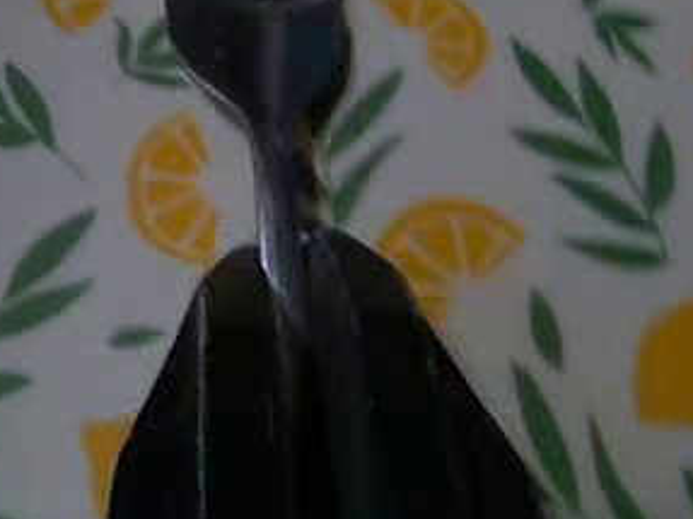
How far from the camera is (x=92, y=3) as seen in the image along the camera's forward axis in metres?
0.12

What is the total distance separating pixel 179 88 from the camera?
0.389ft

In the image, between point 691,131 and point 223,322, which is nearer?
point 223,322

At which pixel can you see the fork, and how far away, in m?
(264, 20), 0.113 m

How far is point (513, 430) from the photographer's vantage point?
115 millimetres

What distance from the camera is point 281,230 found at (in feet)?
0.34

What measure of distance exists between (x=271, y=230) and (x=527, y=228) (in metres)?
0.04

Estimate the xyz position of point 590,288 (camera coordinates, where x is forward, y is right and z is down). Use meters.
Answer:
(0.123, 0.029, 0.003)

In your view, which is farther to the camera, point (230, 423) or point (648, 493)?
point (648, 493)

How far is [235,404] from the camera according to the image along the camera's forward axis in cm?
8.1

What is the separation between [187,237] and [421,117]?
3.4 centimetres

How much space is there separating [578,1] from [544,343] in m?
0.05

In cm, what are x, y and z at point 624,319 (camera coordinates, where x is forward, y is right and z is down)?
(12.3, 3.2, 0.7)

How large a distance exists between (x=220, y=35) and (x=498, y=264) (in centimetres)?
4.3

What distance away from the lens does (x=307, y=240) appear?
10.7 centimetres

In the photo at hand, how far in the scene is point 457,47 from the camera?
130mm

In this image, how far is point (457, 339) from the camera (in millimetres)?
118
